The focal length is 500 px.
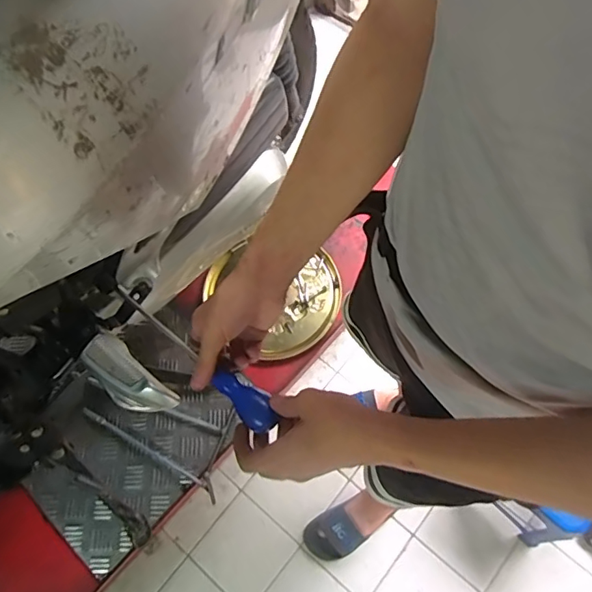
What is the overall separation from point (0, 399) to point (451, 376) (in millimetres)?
495

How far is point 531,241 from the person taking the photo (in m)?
0.26

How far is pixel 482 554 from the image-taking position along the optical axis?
117.5cm

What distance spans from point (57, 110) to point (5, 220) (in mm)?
88

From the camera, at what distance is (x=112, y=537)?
0.80 meters

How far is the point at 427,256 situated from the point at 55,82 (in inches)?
11.08

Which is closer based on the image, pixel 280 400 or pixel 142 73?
pixel 142 73

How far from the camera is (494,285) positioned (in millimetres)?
311

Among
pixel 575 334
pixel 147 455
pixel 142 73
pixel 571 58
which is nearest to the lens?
pixel 571 58

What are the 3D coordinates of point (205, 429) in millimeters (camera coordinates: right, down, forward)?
(-158, 233, 873)

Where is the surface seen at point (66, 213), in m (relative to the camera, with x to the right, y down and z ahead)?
(-0.176, -0.063, 0.382)

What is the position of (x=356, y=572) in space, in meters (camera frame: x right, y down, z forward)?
(0.141, 0.642, 1.157)

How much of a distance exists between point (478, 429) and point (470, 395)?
87mm

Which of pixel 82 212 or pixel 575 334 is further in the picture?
pixel 82 212

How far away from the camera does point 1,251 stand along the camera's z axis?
1.222 ft

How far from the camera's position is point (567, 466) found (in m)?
0.31

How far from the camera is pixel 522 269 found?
0.28 meters

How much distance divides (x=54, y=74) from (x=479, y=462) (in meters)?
0.38

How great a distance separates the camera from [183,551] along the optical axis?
1179 mm

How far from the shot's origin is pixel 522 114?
0.713 ft

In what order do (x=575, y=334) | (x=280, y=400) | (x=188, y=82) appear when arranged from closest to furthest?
1. (x=575, y=334)
2. (x=188, y=82)
3. (x=280, y=400)

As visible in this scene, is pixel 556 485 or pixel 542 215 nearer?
pixel 542 215

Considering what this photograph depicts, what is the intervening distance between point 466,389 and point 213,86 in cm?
34.1
